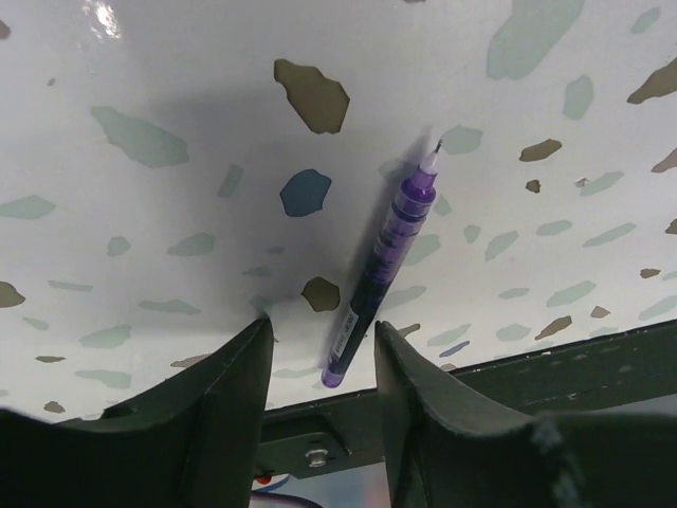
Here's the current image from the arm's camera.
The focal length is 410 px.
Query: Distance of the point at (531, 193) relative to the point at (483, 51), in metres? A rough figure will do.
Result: Approx. 0.05 metres
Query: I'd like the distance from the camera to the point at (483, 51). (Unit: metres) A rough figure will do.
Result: Approx. 0.08 metres
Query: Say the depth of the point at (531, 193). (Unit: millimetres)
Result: Approx. 116 millimetres
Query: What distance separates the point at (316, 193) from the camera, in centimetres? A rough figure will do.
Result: Approx. 10 centimetres
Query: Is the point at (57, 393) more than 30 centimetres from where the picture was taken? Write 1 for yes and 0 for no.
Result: 0
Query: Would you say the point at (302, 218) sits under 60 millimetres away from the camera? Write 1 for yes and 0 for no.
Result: 0
